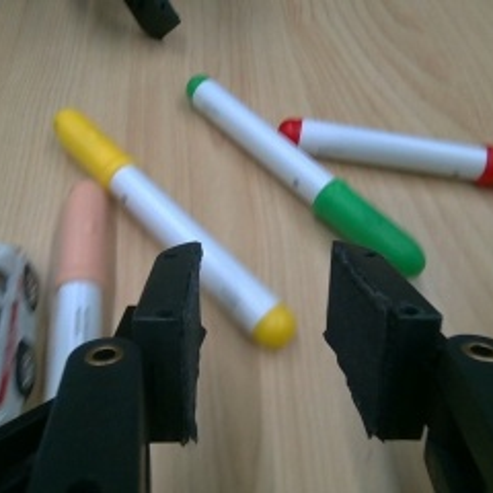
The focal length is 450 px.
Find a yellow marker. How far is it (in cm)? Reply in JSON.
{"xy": [167, 220], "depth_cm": 16.1}
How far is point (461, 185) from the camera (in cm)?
20.0
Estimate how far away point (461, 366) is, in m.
0.065
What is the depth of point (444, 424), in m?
0.070
